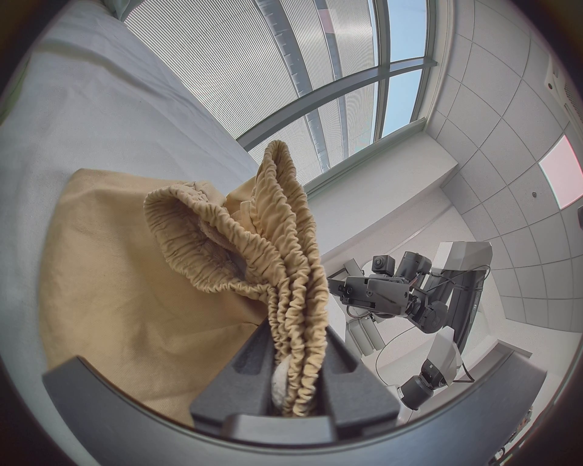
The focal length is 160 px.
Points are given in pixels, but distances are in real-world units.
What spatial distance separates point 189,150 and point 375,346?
284.1 centimetres

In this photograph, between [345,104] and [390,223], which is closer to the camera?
[345,104]

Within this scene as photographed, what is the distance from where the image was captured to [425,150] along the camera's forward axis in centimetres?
177.7

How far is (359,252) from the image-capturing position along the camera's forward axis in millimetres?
2438

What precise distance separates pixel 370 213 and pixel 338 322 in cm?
154.3

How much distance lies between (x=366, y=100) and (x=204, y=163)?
1.85 m

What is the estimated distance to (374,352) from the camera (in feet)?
5.86

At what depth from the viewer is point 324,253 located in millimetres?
1905

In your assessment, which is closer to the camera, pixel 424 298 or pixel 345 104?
pixel 424 298

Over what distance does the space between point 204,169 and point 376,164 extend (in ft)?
7.41

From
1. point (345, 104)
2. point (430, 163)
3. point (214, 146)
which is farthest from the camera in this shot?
point (430, 163)

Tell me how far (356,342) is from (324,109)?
9.559 ft

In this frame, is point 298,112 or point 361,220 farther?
point 361,220

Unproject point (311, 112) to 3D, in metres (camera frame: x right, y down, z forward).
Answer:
(0.174, -1.075, 1.180)

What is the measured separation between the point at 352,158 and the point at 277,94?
1.22 metres

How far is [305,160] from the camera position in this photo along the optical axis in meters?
1.67

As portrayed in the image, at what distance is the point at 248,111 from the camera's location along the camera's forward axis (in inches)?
40.14

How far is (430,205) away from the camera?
2.25 meters

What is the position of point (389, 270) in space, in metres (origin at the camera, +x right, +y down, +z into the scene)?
(0.160, 0.061, 0.227)

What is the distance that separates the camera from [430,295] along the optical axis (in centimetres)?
22.5

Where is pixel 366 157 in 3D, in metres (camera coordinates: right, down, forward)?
(0.996, -1.011, 1.858)

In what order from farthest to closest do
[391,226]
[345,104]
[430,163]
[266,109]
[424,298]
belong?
[391,226], [430,163], [345,104], [266,109], [424,298]

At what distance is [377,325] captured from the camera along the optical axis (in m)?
1.93
